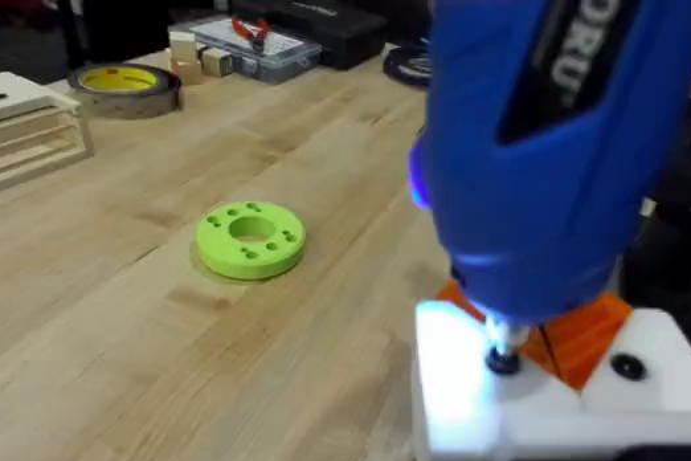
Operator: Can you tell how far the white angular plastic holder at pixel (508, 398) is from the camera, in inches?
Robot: 5 inches
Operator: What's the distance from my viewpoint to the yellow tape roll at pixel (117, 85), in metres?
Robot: 0.58 metres
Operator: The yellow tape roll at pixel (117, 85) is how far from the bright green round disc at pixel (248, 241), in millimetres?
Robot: 326 millimetres
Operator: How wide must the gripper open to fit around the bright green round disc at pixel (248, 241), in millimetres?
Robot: 87 millimetres
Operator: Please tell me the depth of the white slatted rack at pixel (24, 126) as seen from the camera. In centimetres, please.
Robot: 44 centimetres
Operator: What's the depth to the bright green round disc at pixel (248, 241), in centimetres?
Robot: 42 centimetres
